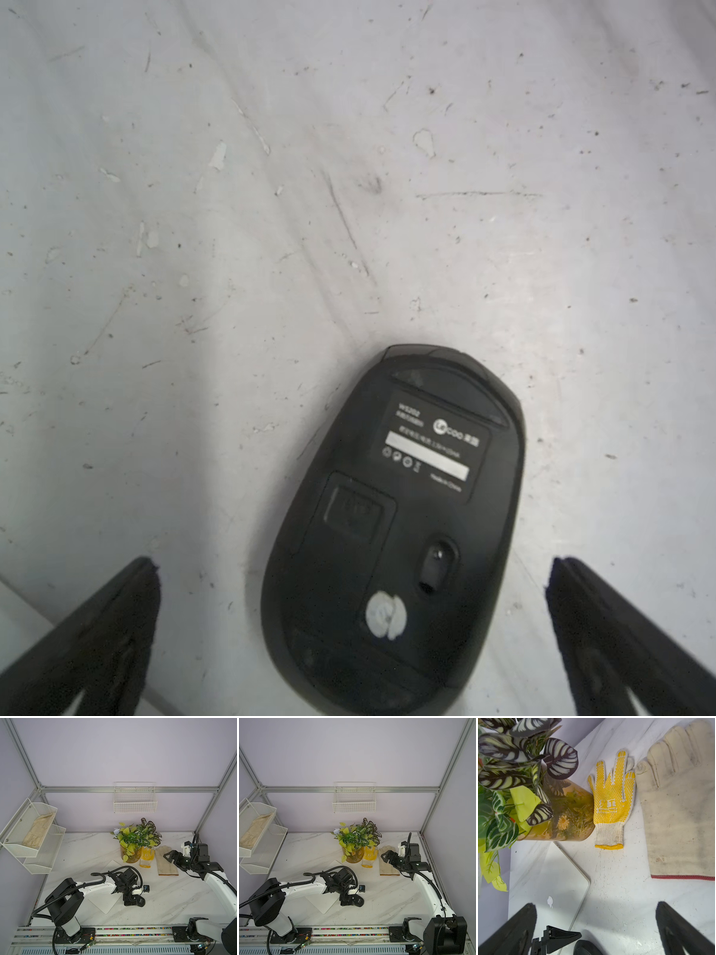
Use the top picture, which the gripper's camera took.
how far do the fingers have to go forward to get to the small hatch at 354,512 About 1.8 centimeters.
